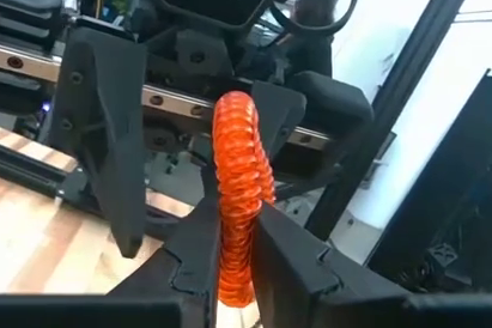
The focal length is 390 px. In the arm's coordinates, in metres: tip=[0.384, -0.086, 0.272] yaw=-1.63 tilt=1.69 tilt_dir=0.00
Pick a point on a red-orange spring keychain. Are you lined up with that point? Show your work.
Red-orange spring keychain: pixel (243, 170)
Going straight down, the gripper lands at: (235, 218)
Offset right in the image ≈ -0.006 m (as if seen from straight overhead; perspective puts the point's pixel right of the landing spot)
Offset up in the image ≈ -0.010 m (as if seen from straight overhead; perspective puts the point's pixel above the landing spot)
Image right, in the arm's axes = (cos(yaw), sin(yaw)) = (cos(-1.63), sin(-1.63)) = (-0.059, -0.998)
Image up, in the arm's axes = (-sin(yaw), cos(yaw)) = (0.998, -0.059)
Move = offset right · image right + offset up · image up = -0.006 · (-0.059, -0.998) + (-0.010) · (0.998, -0.059) = (-0.010, 0.007) m
New position = tip + move = (0.384, -0.086) + (-0.010, 0.007) = (0.374, -0.079) m
Length of the move = √((-0.010)² + 0.007²) = 0.012 m
Lined up (within 0.02 m)? 0.012 < 0.02, so yes
